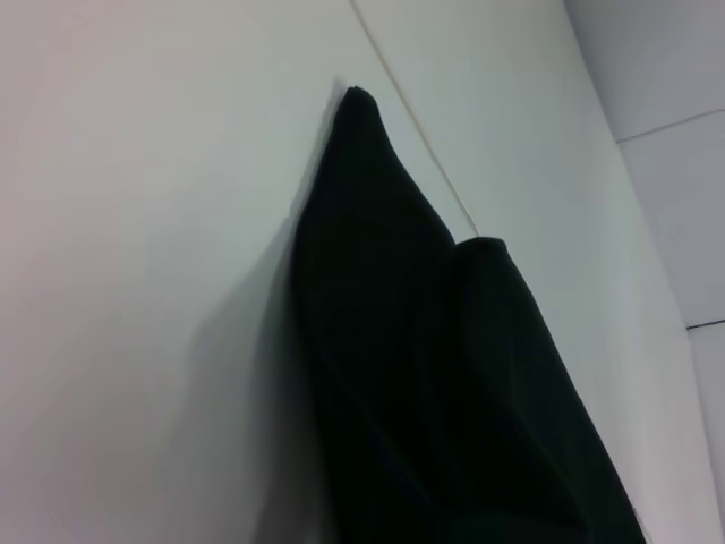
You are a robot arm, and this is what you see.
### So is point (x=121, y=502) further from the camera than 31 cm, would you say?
No

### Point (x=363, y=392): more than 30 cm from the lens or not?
No

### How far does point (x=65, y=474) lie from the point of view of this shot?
~12.6 cm

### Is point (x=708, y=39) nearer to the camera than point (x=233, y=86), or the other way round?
Point (x=233, y=86)

